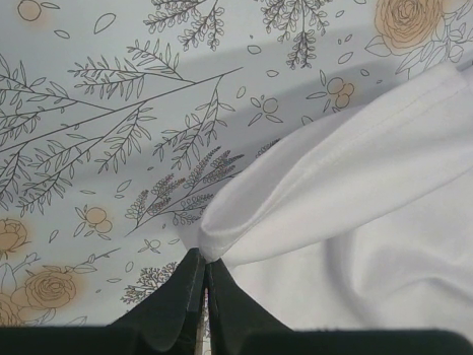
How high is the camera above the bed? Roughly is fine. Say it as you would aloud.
nineteen centimetres

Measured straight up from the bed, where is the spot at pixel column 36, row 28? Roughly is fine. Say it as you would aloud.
zero centimetres

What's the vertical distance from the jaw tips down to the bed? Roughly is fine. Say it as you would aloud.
seven centimetres

